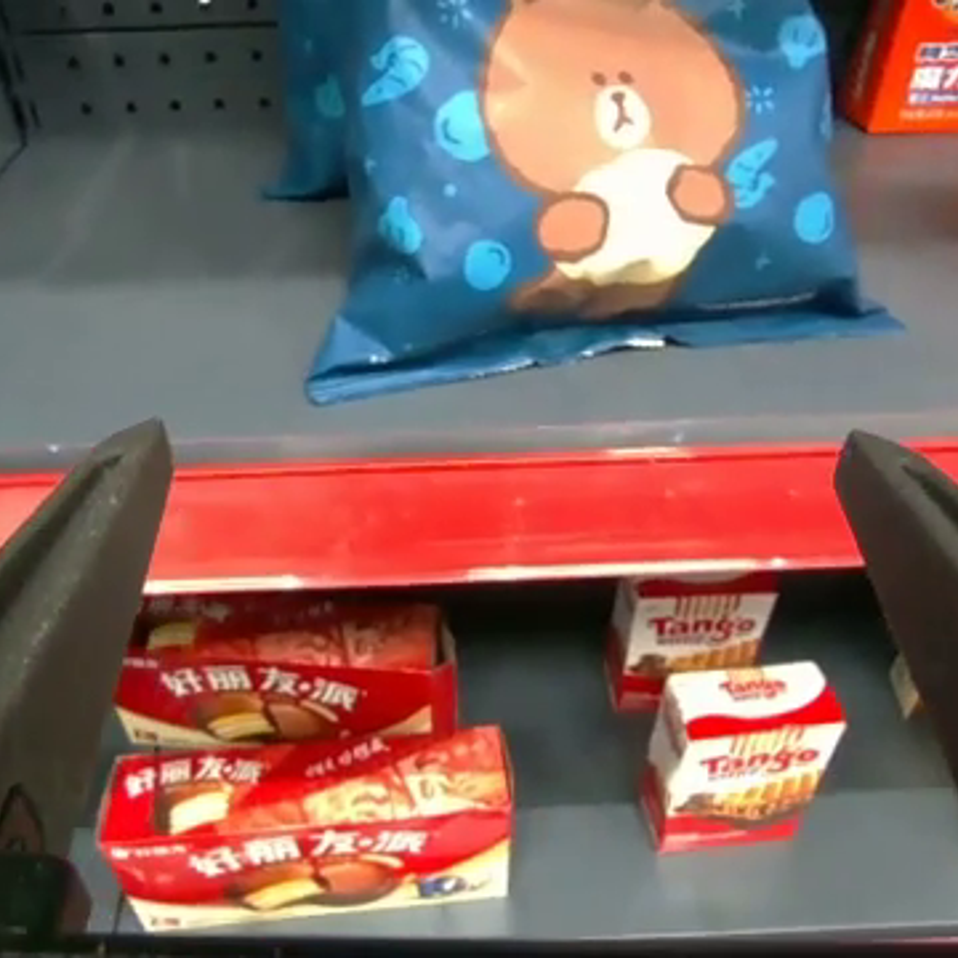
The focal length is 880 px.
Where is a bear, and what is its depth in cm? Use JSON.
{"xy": [616, 110], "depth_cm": 28.7}
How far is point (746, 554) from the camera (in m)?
0.28
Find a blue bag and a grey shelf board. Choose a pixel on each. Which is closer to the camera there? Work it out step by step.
Blue bag: at (597, 208), depth ≈ 29.1 cm
Grey shelf board: at (882, 876), depth ≈ 57.0 cm
Comparison: 29.1 < 57.0
Closer to the camera: blue bag
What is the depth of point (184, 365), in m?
0.31
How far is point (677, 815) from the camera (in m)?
0.55
